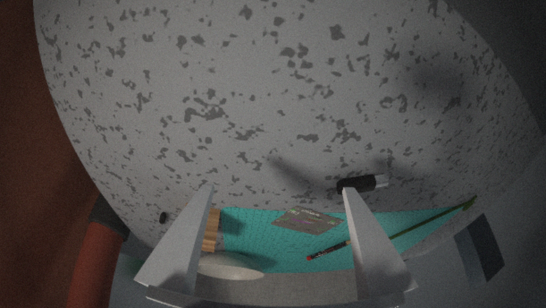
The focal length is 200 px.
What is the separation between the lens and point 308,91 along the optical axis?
123 mm

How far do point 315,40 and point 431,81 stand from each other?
0.095 meters

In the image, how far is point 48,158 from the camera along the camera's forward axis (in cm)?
18.6

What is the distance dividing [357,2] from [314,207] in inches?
7.90

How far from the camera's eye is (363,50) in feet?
0.334

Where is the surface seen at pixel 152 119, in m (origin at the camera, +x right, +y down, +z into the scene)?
(-0.092, -0.026, 0.134)

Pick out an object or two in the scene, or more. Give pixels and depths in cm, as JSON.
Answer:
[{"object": "pencil", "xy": [329, 250], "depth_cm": 32.1}, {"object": "bowl", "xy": [228, 270], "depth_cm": 37.8}, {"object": "card", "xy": [306, 221], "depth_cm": 24.4}, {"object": "plug", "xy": [363, 183], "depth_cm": 17.5}]

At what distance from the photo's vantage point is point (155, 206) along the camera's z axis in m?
0.225

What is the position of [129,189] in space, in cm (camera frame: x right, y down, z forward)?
(-17.5, 4.3, 20.0)

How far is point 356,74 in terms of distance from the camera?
11.4 cm

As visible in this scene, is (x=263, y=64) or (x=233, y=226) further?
(x=233, y=226)

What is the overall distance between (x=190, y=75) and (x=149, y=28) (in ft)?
0.137

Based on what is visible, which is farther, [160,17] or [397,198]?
[397,198]

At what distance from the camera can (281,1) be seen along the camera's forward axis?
3.31 inches

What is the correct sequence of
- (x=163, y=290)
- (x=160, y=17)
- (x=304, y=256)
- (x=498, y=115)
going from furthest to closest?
(x=304, y=256)
(x=498, y=115)
(x=160, y=17)
(x=163, y=290)

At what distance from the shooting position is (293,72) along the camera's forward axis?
114 mm

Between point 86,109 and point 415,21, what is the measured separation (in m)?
0.260

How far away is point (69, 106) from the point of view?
11.6 centimetres
